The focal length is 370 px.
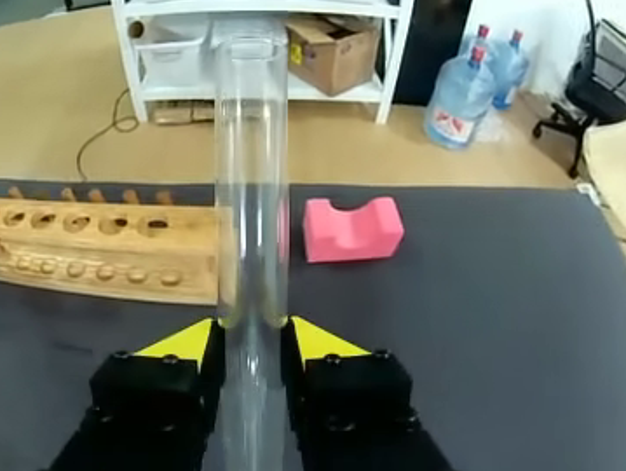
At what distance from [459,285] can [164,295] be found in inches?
10.42

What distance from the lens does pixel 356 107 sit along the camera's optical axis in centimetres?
173.2

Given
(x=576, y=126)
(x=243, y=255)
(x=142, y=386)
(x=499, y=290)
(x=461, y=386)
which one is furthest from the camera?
(x=576, y=126)

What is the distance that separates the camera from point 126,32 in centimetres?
115.0

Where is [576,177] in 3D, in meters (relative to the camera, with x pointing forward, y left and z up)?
(1.650, -1.480, 0.260)

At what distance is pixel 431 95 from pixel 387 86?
1.172 ft

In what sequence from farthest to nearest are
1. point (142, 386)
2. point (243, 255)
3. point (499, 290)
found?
1. point (499, 290)
2. point (243, 255)
3. point (142, 386)

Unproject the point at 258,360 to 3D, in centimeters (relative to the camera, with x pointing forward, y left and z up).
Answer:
(10.6, 1.5, -3.8)

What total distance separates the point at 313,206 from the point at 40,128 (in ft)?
6.120

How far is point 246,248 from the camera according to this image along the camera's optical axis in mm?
104

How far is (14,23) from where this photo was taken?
2.225 meters

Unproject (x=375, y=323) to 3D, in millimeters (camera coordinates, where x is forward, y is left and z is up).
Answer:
(303, -54, -75)

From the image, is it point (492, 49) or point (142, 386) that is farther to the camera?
point (492, 49)

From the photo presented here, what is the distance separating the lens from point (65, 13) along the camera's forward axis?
7.610ft

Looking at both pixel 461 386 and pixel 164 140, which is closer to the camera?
pixel 461 386

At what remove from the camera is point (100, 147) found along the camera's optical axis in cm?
142.7

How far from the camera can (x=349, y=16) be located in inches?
55.56

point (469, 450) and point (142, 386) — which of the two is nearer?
point (142, 386)

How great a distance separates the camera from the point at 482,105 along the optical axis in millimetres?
1428

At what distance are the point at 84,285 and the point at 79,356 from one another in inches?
2.47

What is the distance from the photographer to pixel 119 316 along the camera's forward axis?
272 mm

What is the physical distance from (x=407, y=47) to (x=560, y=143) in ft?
3.812

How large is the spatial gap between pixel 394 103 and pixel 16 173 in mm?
1909
